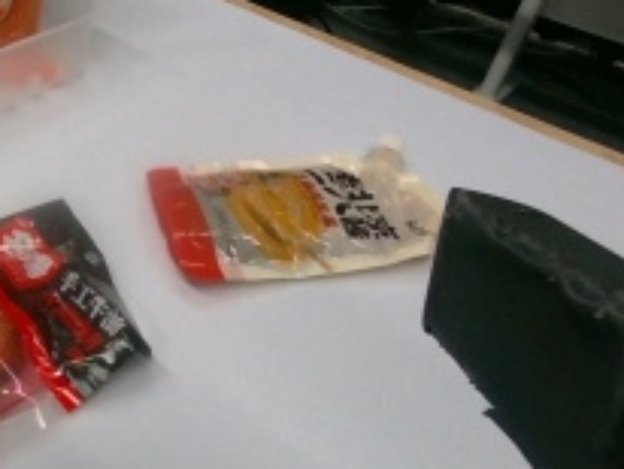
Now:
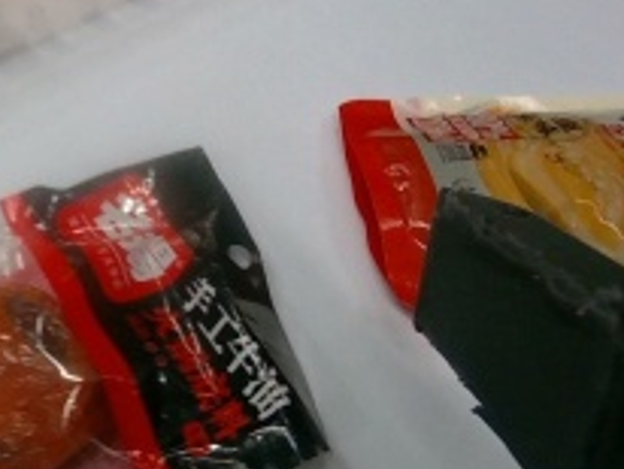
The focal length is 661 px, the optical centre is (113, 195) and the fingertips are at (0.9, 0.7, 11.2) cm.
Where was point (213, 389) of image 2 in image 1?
[82, 328]
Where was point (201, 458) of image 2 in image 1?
[78, 363]
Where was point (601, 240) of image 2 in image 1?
[290, 233]
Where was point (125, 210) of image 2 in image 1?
[18, 239]
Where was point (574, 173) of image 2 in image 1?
[276, 200]
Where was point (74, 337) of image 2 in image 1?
out of view
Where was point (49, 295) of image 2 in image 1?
out of view
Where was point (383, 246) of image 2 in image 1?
[174, 247]
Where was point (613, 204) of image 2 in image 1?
[296, 213]
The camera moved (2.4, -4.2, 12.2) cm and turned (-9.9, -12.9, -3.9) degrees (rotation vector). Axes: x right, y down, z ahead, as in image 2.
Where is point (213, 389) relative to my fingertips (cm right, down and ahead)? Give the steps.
In image 1: (82, 328)
Lens distortion: small
Corrected for the turn = (82, 328) rotated by (9.9, 12.9, 3.9) degrees = (226, 215)
Shift in y = 215 − 389 = -174 px
Pixels from centre = 215 − 195 = 20 px
Depth = (focal length × move down − pixels from centre × move ahead) ÷ shift = (661 × (-4.2) − 20 × 12.2) ÷ (-174) = (-2776.2 − 244) ÷ (-174) = -3020.2 ÷ (-174) = 17.4 cm
Right of the camera = (x − centre x) × depth ÷ focal length = (213 − 113) × 17.4 ÷ 661 = 2.6 cm
Down from the camera = (y − centre y) × depth ÷ focal length = (389 − 195) × 17.4 ÷ 661 = 5.1 cm
From the fingertips = (right, down, depth) − fingertips = (2.6, 5.1, 17.4) − (0.9, 0.7, 11.2) = (1.7, 4.4, 6.2) cm
Would closing now pinch that exact spot? no
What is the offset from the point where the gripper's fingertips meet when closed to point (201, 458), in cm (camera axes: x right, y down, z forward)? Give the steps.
In image 1: (78, 363)
Lens distortion: small
Corrected for the turn = (78, 363) rotated by (9.9, 12.9, 3.9) degrees = (220, 249)
Shift in y = 249 − 458 = -209 px
Pixels from centre = 249 − 195 = 54 px
Depth = (focal length × move down − pixels from centre × move ahead) ÷ shift = (661 × (-4.2) − 54 × 12.2) ÷ (-209) = (-2776.2 − 658.8) ÷ (-209) = -3435 ÷ (-209) = 16.4 cm
Right of the camera = (x − centre x) × depth ÷ focal length = (201 − 113) × 16.4 ÷ 661 = 2.2 cm
Down from the camera = (y − centre y) × depth ÷ focal length = (458 − 195) × 16.4 ÷ 661 = 6.5 cm
From the fingertips = (right, down, depth) − fingertips = (2.2, 6.5, 16.4) − (0.9, 0.7, 11.2) = (1.3, 5.8, 5.2) cm
Would closing now pinch that exact spot? no
